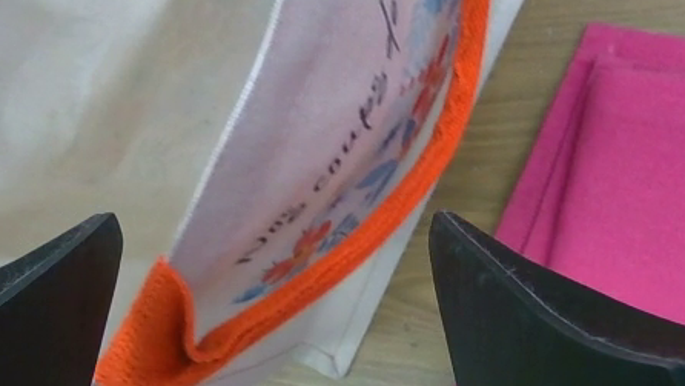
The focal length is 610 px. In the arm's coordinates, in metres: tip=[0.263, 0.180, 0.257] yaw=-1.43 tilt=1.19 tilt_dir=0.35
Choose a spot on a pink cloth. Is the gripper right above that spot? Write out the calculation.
Pink cloth: at (648, 196)
Where the gripper would land: (478, 277)
Error right in the image ≈ 0.093 m
Error up in the image ≈ 0.033 m
Image right, in the arm's axes = (cos(yaw), sin(yaw)) = (cos(-1.43), sin(-1.43)) = (0.140, -0.990)
Image up, in the arm's axes = (-sin(yaw), cos(yaw)) = (0.990, 0.140)
Move = error right × image right + error up × image up = 0.093 × (0.140, -0.990) + 0.033 × (0.990, 0.140) = (0.046, -0.087) m
New position = tip + move = (0.263, 0.180) + (0.046, -0.087) = (0.309, 0.093) m
Distance to move = √(0.046² + (-0.087)²) = 0.098 m
Lined up (within 0.02 m)? 0.098 ≥ 0.02, so no
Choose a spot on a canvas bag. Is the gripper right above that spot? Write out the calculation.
Canvas bag: at (140, 80)
Where the gripper would land: (478, 277)
Error right in the image ≈ -0.144 m
Error up in the image ≈ 0.105 m
Image right, in the arm's axes = (cos(yaw), sin(yaw)) = (cos(-1.43), sin(-1.43)) = (0.140, -0.990)
Image up, in the arm's axes = (-sin(yaw), cos(yaw)) = (0.990, 0.140)
Move = error right × image right + error up × image up = -0.144 × (0.140, -0.990) + 0.105 × (0.990, 0.140) = (0.084, 0.157) m
New position = tip + move = (0.263, 0.180) + (0.084, 0.157) = (0.347, 0.337) m
Distance to move = √(0.084² + 0.157²) = 0.178 m
Lined up (within 0.02 m)? 0.178 ≥ 0.02, so no
